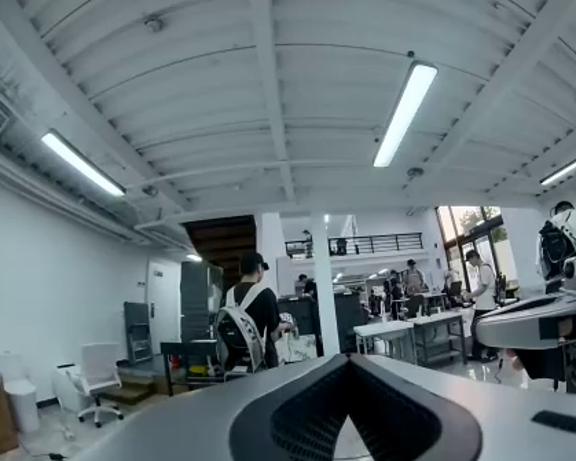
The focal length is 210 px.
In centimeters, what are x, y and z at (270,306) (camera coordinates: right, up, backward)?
(-13.9, -52.8, -142.9)

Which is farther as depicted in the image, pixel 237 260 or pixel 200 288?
pixel 237 260

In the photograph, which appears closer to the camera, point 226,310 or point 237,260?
point 226,310

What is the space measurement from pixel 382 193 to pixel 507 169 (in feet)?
7.467

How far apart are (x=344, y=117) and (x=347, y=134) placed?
0.808ft

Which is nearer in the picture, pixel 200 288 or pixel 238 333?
pixel 238 333

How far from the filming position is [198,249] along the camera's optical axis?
13.635 feet

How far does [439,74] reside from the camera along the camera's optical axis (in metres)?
1.276

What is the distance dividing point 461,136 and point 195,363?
4.410 meters

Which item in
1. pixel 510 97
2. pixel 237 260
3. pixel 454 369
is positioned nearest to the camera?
pixel 510 97

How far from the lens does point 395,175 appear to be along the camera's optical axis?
9.161ft

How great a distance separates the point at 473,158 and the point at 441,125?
1.007 meters

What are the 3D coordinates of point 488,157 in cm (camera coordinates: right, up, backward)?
(280.5, 118.5, -205.7)

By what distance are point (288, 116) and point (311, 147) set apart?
534 millimetres

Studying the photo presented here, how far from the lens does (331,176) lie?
2.924 m

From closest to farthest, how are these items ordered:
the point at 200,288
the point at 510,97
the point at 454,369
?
the point at 510,97
the point at 454,369
the point at 200,288

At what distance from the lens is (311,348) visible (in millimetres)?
2090

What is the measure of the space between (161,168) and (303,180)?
1908mm

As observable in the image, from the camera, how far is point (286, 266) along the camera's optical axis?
4.312 meters

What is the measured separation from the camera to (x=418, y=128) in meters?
1.910

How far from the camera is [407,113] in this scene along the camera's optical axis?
1.423m

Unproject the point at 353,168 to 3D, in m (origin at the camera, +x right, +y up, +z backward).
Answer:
(0.878, 0.875, -2.725)

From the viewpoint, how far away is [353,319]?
2847mm
